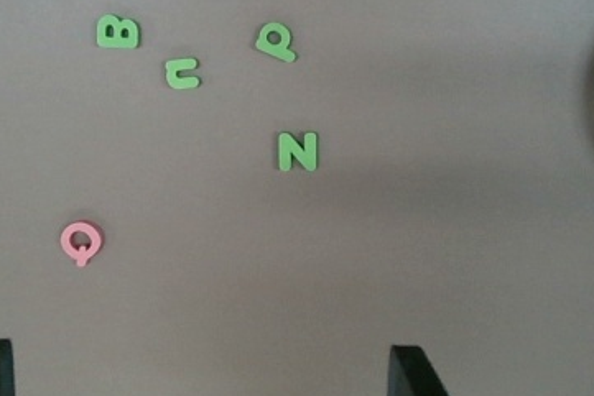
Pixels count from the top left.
> Is the green letters at pixel (175, 73) within a radius of 50 cm around the gripper fingertips?
A. Yes B. No
A.
